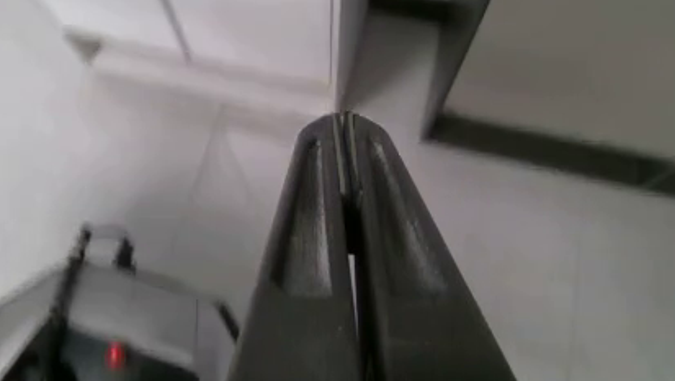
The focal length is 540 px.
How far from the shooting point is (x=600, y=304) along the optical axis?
1.082 m

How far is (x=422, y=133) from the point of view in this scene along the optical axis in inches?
44.02

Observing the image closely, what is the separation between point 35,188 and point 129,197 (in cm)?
19.7

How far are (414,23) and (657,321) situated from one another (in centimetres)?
76.2

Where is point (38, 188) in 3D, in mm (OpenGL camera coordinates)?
(-610, 3, -1066)

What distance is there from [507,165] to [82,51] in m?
0.925

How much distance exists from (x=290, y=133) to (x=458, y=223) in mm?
381

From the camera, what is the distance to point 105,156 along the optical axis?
1083 mm

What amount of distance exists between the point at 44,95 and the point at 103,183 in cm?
23.5

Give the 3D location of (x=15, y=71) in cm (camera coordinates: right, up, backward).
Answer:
(-68.8, 25.5, -109.8)

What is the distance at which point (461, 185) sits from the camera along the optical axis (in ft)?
3.633

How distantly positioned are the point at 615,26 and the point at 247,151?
2.238 feet

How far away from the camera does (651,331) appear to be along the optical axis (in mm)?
1082

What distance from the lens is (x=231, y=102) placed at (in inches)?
43.88

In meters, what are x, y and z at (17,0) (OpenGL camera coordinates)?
(-0.703, 0.416, -1.119)

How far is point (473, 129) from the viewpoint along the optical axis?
112.8 cm

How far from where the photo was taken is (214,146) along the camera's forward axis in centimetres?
109.8

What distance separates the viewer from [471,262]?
3.540 feet
